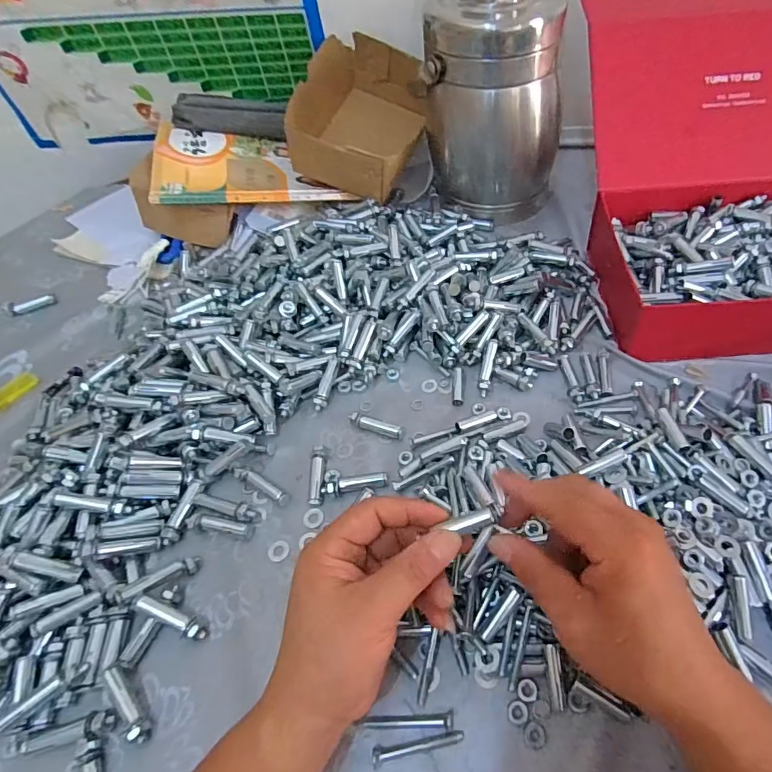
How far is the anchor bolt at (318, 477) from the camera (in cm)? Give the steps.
Opposite edges: (320, 447), (315, 506)
Physical size ≈ 5.1 cm
Apparent size = √((320 − 315)² + (506 − 447)²) = 59 px
Focal length ≈ 480 px
Depth = focal length × physical size / apparent size = 480 × 5.1 / 59 = 41.5 cm
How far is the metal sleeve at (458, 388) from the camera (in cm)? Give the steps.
Opposite edges: (458, 367), (457, 406)
Physical size ≈ 3.7 cm
Apparent size = √((458 − 457)² + (406 − 367)²) = 39 px
Depth = focal length × physical size / apparent size = 480 × 3.7 / 39 = 45.5 cm
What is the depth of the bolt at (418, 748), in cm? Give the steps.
Opposite edges: (372, 757), (463, 732)
Physical size ≈ 5.9 cm
Apparent size = √((463 − 372)² + (757 − 732)²) = 94 px
Depth = focal length × physical size / apparent size = 480 × 5.9 / 94 = 30.1 cm
